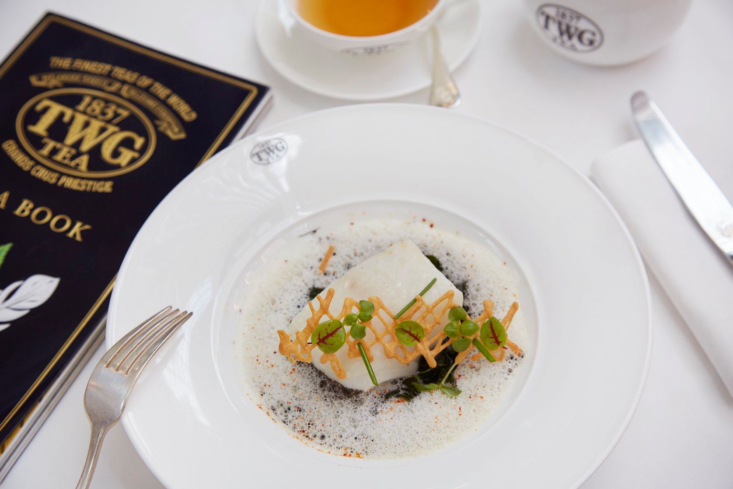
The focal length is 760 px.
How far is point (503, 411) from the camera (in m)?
0.387
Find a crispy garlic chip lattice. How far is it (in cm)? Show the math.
Location: (387, 332)
Edges: (279, 337), (510, 324)
Size in the image = √((510 - 279)² + (337 - 324)²) = 231 px
True size ≈ 12.1 cm
Depth = focal length · true size / size in the image = 760 · 12.1 / 231 = 39.8 cm
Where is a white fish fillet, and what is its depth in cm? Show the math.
Location: (393, 292)
Edges: (333, 379), (418, 248)
Size in the image = √((418 - 333)² + (379 - 248)²) = 156 px
True size ≈ 8.6 cm
Depth = focal length · true size / size in the image = 760 · 8.6 / 156 = 41.9 cm
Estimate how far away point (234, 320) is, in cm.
41.9
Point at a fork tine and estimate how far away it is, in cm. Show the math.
Location: (139, 337)
Edges: (105, 366), (177, 309)
Size in the image = √((177 - 105)² + (366 - 309)²) = 92 px
True size ≈ 4.7 cm
Depth = focal length · true size / size in the image = 760 · 4.7 / 92 = 38.8 cm
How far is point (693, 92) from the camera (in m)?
0.508
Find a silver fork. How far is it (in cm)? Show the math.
Location: (122, 378)
Edges: (76, 488), (169, 306)
Size in the image = √((169 - 76)² + (488 - 306)²) = 204 px
True size ≈ 10.1 cm
Depth = focal length · true size / size in the image = 760 · 10.1 / 204 = 37.6 cm
